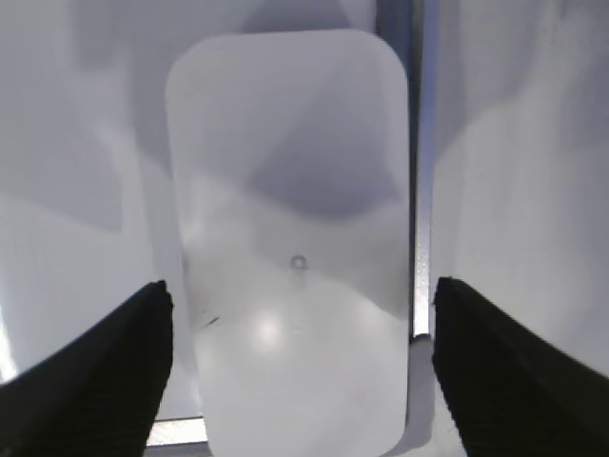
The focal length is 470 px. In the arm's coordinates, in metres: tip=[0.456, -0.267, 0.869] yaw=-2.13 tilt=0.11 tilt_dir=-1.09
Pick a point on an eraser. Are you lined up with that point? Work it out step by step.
Eraser: at (290, 219)
Where the gripper would land: (299, 290)
Error right in the picture: about -0.002 m
Error up in the picture: about 0.020 m
Picture right, in the arm's axes = (cos(yaw), sin(yaw)) = (cos(-2.13), sin(-2.13)) = (-0.531, -0.848)
Picture up, in the arm's axes = (-sin(yaw), cos(yaw)) = (0.848, -0.531)
Move = error right * picture right + error up * picture up = -0.002 * (-0.531, -0.848) + 0.020 * (0.848, -0.531) = (0.018, -0.009) m
New position = tip + move = (0.456, -0.267) + (0.018, -0.009) = (0.474, -0.276) m
Length of the move = sqrt(0.018^2 + (-0.009)^2) = 0.02012 m
Lined up (within 0.02 m)? 0.02012 >= 0.02, so no
